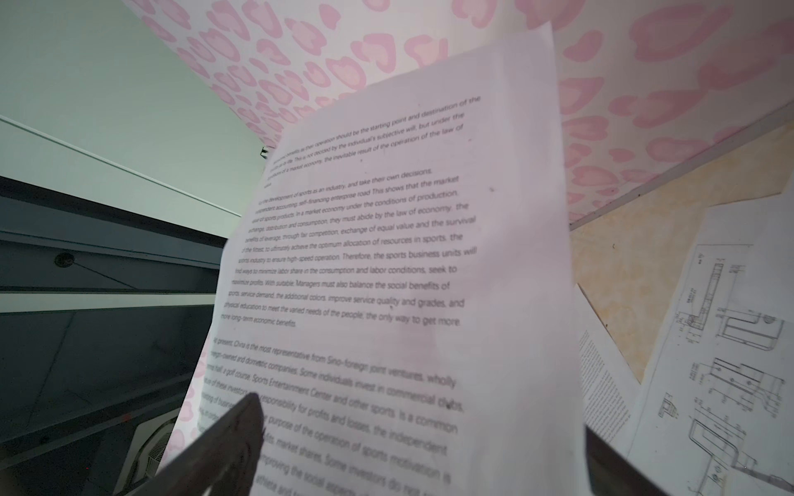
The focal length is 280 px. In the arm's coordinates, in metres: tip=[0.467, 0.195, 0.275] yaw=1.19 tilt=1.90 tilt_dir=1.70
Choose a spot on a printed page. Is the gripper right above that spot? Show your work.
Printed page: at (387, 279)
Spot straight below the gripper: right of the picture
Error right in the picture ≈ 0.043 m, after correcting for the viewing angle (in raw pixels, the point is left of the landing spot)
Error up in the picture ≈ 0.002 m
Picture right, in the arm's axes = (cos(yaw), sin(yaw)) = (cos(1.19), sin(1.19)) = (0.372, 0.928)
Picture up, in the arm's axes = (-sin(yaw), cos(yaw)) = (-0.928, 0.372)
Move = error right × picture right + error up × picture up = 0.043 × (0.372, 0.928) + 0.002 × (-0.928, 0.372) = (0.014, 0.041) m
Goal = tip + move = (0.467, 0.195) + (0.014, 0.041) = (0.481, 0.236) m
Length of the move = √(0.014² + 0.041²) = 0.043 m
Lined up (within 0.02 m)? 0.043 ≥ 0.02, so no
